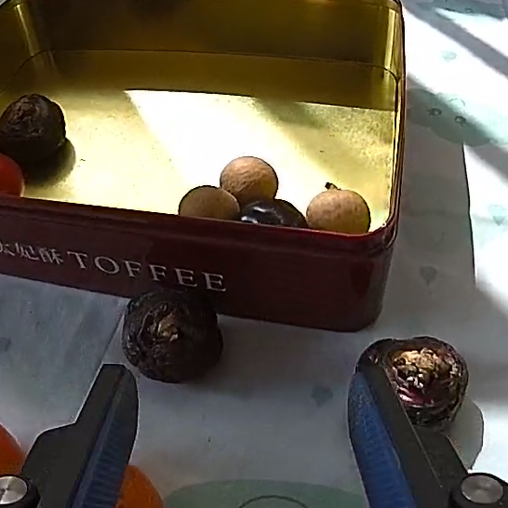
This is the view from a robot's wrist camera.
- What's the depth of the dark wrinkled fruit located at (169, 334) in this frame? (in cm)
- Around 18.5 cm.
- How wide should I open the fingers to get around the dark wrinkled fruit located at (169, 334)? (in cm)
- Around 3.4 cm.
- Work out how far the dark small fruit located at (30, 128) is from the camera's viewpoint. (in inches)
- Around 10.5 in.
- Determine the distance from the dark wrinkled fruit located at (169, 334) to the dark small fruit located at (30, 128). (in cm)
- Around 14.3 cm.
